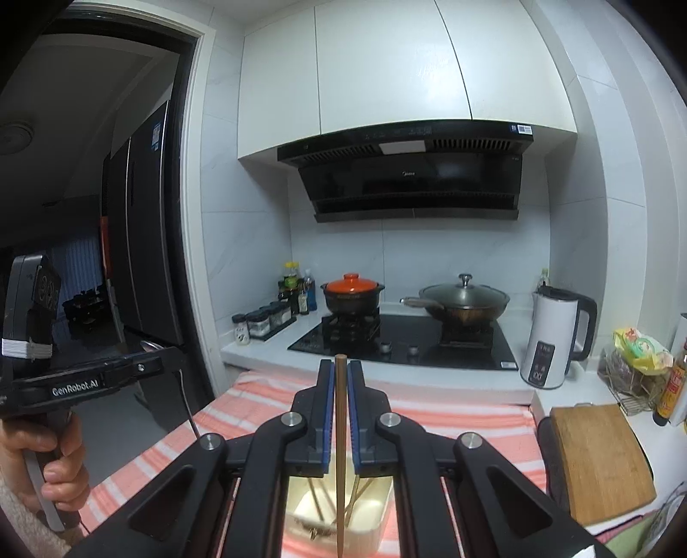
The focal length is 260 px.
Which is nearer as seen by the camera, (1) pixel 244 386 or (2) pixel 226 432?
(2) pixel 226 432

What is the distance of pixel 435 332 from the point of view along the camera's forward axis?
0.94 metres

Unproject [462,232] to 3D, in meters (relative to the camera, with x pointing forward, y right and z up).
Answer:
(1.020, 0.528, 0.276)

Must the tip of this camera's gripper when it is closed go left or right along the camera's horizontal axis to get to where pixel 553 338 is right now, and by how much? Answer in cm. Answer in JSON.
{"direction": "right", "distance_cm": 51.2}

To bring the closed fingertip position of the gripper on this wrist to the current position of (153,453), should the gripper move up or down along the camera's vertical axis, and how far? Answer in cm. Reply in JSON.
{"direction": "down", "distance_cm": 34.0}

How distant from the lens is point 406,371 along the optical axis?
0.70m

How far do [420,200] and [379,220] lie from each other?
0.777 feet

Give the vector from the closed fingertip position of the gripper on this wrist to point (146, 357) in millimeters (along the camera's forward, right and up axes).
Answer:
(15, -136, -6)

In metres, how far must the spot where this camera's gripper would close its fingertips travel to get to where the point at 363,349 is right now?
0.74

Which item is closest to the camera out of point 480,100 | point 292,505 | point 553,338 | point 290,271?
point 292,505

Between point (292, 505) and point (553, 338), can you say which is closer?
point (292, 505)

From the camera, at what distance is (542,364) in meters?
0.50

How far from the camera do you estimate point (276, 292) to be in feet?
4.04

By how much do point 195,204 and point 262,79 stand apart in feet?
2.01

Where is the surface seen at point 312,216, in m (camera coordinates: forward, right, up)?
(1.264, -0.131, 0.400)

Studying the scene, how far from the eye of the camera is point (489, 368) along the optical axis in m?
0.65

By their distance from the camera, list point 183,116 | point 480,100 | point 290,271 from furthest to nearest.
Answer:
1. point 290,271
2. point 183,116
3. point 480,100

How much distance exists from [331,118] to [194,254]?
0.65 meters

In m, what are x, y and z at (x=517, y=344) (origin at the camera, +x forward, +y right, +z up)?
(0.750, 0.613, -0.166)

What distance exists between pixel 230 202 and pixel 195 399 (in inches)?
33.34

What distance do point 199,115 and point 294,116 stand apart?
1.154ft

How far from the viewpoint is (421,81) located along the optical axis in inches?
23.43

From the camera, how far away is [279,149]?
0.85 meters

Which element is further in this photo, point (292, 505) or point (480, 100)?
point (480, 100)

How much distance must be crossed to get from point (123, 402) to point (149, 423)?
50.0 cm

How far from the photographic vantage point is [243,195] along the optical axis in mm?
978

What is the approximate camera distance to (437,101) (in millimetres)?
601
